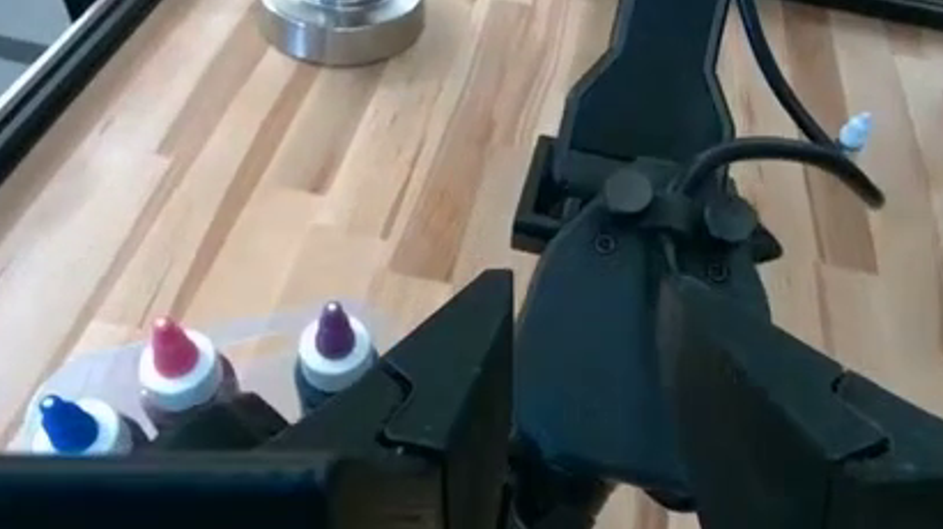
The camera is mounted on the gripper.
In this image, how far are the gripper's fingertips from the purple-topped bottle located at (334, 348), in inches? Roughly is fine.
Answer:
8 inches
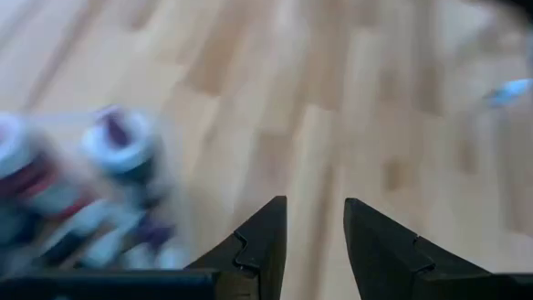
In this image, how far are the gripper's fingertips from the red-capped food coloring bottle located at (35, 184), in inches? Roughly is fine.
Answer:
6 inches
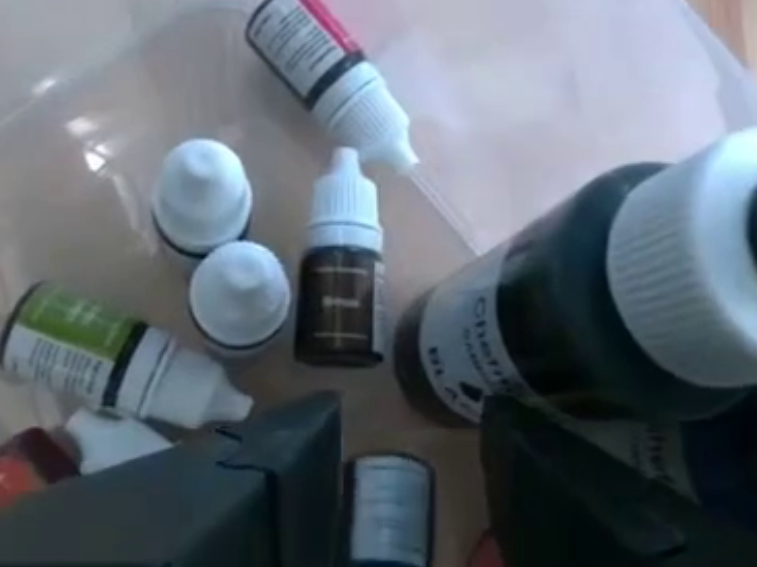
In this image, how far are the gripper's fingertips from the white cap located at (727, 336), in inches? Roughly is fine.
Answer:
2 inches
